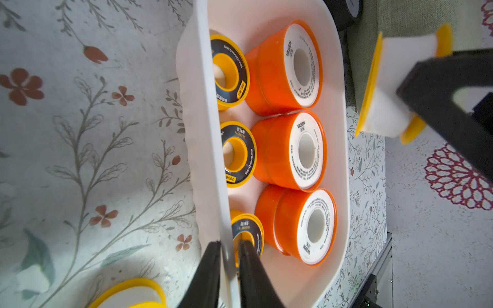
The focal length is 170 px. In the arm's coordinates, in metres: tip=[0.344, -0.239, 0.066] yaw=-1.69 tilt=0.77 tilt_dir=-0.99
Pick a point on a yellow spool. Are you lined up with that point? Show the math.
Yellow spool: at (228, 57)
Where the gripper would land if lowered vertically: (195, 220)
Gap right in the image ~ 0.018 m
Gap up in the image ~ 0.118 m
Image right, in the arm's axes = (cos(yaw), sin(yaw)) = (cos(-1.69), sin(-1.69)) = (-0.119, -0.993)
Image up, in the arm's axes = (-sin(yaw), cos(yaw)) = (0.993, -0.119)
Move = gap right * image right + gap up * image up = 0.018 * (-0.119, -0.993) + 0.118 * (0.993, -0.119) = (0.115, -0.032) m
Goal = tip + move = (0.344, -0.239) + (0.115, -0.032) = (0.459, -0.271) m
Length of the move = sqrt(0.115**2 + (-0.032)**2) = 0.119 m
Lined up (within 0.02 m)? 0.119 >= 0.02, so no
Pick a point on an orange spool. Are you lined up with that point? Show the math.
Orange spool: at (285, 61)
Where the gripper would land if lowered vertically: (195, 220)
Gap right in the image ~ 0.055 m
Gap up in the image ~ 0.116 m
Image right, in the arm's axes = (cos(yaw), sin(yaw)) = (cos(-1.69), sin(-1.69)) = (-0.119, -0.993)
Image up, in the arm's axes = (-sin(yaw), cos(yaw)) = (0.993, -0.119)
Move = gap right * image right + gap up * image up = 0.055 * (-0.119, -0.993) + 0.116 * (0.993, -0.119) = (0.109, -0.068) m
Goal = tip + move = (0.344, -0.239) + (0.109, -0.068) = (0.453, -0.307) m
Length of the move = sqrt(0.109**2 + (-0.068)**2) = 0.128 m
Lined up (within 0.02 m)? 0.128 >= 0.02, so no
